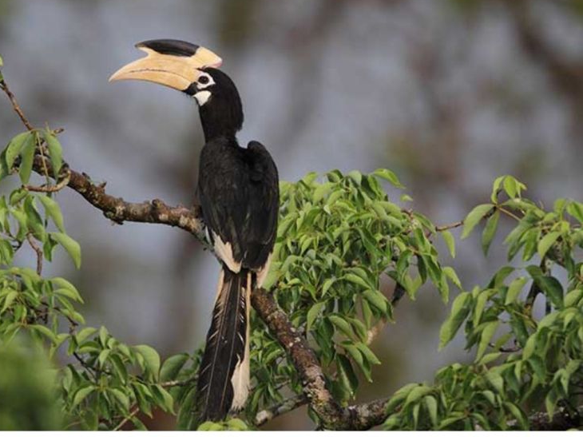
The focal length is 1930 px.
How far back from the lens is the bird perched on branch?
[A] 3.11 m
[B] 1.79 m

A

